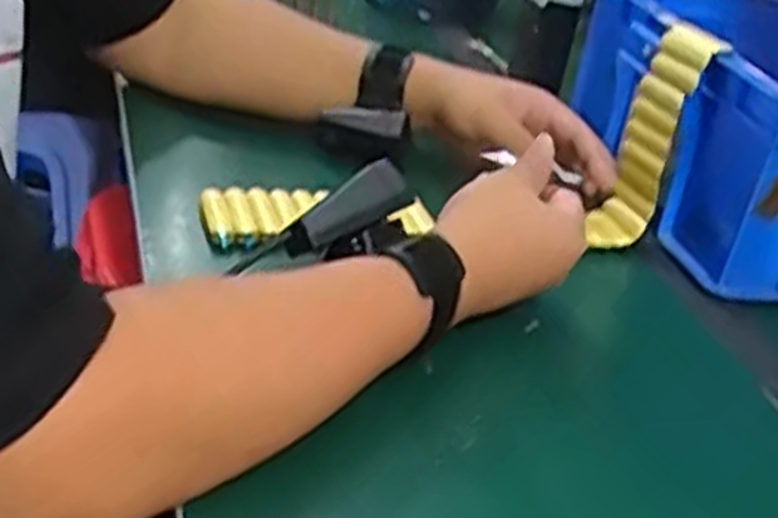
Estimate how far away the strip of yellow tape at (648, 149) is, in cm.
73.7
